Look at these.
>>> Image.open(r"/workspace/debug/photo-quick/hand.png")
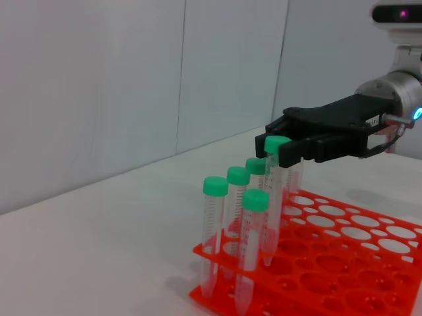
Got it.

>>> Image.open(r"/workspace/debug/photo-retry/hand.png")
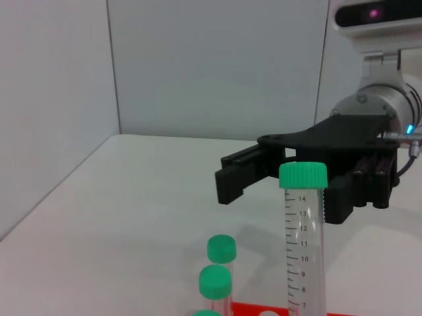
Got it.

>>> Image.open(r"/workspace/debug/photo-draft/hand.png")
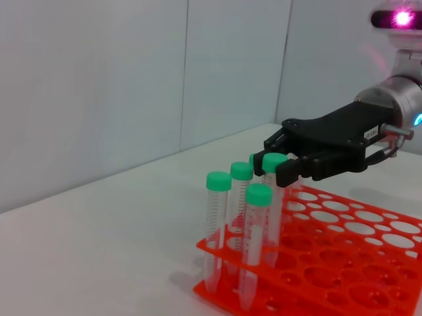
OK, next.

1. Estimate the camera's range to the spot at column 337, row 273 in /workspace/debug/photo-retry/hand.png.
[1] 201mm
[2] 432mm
2
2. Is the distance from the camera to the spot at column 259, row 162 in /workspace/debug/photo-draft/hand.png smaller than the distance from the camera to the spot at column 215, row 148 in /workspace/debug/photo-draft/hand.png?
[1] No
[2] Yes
2
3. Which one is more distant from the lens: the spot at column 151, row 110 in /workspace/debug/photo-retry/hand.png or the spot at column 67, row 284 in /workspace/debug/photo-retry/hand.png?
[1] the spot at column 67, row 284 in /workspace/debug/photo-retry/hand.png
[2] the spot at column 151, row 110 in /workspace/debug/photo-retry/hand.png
2
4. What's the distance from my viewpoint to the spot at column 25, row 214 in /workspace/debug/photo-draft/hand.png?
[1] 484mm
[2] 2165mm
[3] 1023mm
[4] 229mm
1
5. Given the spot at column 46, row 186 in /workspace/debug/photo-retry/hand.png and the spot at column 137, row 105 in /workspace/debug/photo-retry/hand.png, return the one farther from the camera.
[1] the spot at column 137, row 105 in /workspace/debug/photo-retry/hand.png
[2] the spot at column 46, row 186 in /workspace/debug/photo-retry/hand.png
1
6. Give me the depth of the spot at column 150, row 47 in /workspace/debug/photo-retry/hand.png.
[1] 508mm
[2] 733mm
2
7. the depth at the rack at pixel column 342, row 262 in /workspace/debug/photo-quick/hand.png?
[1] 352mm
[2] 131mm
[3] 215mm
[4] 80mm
1
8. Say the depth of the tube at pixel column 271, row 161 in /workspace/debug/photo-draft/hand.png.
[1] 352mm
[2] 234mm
1
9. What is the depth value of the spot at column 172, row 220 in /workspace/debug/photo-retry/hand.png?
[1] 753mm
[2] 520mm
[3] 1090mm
2
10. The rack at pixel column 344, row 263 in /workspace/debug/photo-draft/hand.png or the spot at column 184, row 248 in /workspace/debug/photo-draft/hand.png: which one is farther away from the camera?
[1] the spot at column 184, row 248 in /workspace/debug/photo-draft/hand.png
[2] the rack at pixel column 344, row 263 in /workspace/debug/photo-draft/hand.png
1
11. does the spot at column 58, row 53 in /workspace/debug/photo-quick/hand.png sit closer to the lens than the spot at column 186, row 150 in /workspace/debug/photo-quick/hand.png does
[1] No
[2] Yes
2
